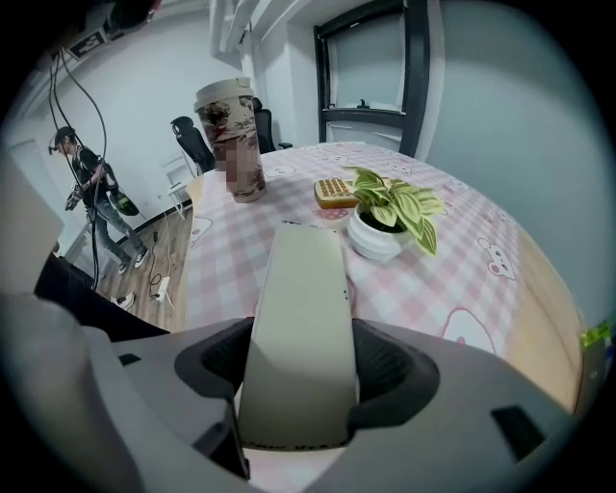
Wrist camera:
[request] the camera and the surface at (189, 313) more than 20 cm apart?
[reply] No.
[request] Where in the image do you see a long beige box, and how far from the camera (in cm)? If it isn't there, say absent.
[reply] (300, 288), 11 cm
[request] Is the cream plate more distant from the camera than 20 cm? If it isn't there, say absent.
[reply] absent
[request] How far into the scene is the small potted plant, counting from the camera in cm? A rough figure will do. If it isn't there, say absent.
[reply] 9
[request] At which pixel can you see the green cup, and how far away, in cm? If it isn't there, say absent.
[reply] absent
